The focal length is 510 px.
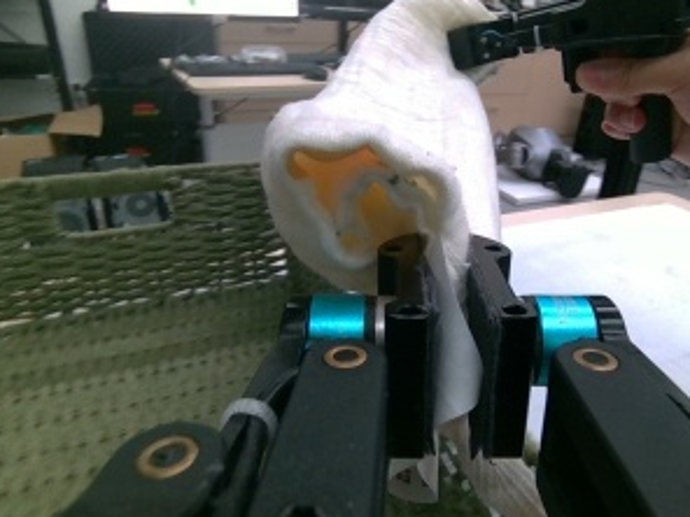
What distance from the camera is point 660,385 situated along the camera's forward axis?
6.2 cm

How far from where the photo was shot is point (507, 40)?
0.280m

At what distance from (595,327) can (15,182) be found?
0.399m

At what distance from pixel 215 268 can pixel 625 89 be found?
33.8 centimetres

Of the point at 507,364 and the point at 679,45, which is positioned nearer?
the point at 507,364

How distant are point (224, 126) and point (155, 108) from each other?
34.49 inches

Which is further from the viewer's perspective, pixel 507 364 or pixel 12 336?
pixel 12 336

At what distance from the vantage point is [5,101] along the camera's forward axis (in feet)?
9.217

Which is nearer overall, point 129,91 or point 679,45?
point 679,45

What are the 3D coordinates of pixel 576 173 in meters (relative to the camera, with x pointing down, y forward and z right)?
(-0.418, 2.383, 1.140)

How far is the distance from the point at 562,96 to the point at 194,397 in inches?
132.89

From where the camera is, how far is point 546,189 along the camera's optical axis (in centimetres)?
249.2

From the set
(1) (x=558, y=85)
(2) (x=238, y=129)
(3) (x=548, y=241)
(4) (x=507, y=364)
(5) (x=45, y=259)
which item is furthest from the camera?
(1) (x=558, y=85)

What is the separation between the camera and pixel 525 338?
79 mm

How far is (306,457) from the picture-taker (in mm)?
55

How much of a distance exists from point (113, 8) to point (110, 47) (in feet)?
4.009

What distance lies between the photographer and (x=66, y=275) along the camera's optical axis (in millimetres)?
408

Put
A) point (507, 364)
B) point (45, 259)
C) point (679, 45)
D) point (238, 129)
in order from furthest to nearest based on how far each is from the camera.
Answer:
point (238, 129)
point (45, 259)
point (679, 45)
point (507, 364)

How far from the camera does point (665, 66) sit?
9.99 inches

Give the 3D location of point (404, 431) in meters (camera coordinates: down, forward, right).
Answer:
(0.029, 0.083, 0.010)

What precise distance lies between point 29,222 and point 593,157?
10.358 feet

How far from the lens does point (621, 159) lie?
146.3 centimetres

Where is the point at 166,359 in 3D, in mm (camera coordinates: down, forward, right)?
(73, 378, -128)
